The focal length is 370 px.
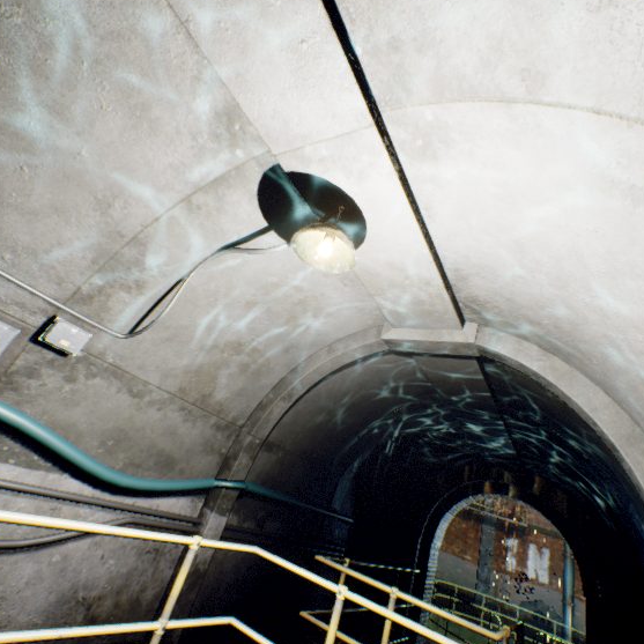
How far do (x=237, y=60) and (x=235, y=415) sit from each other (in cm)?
375

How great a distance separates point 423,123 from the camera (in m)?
2.14

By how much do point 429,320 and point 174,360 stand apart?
2733 millimetres

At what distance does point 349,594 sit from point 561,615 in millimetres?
22652

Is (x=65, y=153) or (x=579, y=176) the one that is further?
(x=65, y=153)

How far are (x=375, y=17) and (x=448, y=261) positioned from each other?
1.91 m

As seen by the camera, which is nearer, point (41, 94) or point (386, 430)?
point (41, 94)

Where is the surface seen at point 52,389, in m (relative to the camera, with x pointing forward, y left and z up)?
(3.19, 2.24, -0.56)

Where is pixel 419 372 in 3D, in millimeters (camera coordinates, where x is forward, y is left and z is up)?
(5552, -1479, -765)

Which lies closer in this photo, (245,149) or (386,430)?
(245,149)

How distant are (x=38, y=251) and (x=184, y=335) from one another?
140 cm

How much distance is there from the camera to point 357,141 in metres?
2.33

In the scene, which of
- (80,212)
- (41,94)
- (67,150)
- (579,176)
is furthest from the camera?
(80,212)

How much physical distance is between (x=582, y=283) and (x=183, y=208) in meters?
3.00

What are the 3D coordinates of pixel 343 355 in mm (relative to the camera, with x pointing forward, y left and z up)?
(4696, -289, -422)

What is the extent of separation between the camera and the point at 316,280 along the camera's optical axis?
3938 millimetres

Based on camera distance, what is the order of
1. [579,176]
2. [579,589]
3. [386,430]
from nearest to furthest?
1. [579,176]
2. [386,430]
3. [579,589]

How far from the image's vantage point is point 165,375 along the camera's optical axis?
3906mm

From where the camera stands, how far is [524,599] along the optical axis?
1882 cm

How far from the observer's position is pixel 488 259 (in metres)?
2.86

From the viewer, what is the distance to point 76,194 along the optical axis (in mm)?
2814

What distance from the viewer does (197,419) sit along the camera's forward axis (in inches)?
169

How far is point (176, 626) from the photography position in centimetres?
263
